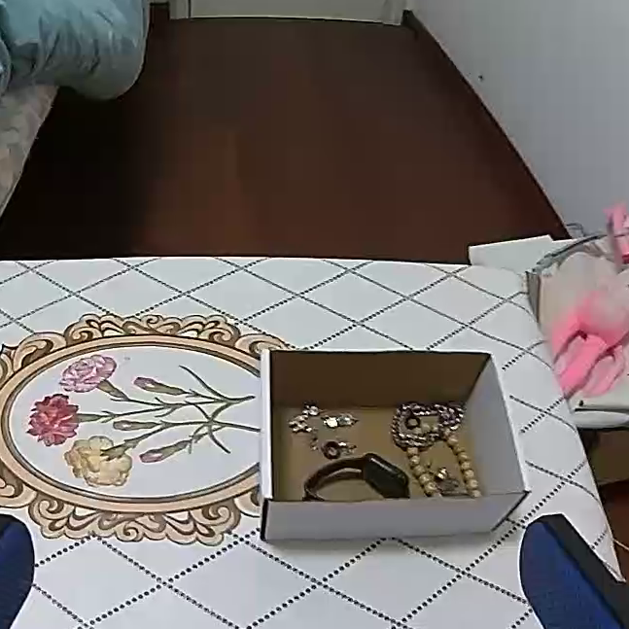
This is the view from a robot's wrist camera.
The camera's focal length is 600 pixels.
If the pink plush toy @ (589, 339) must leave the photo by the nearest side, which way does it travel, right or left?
Right
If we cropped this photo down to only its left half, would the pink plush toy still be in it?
No
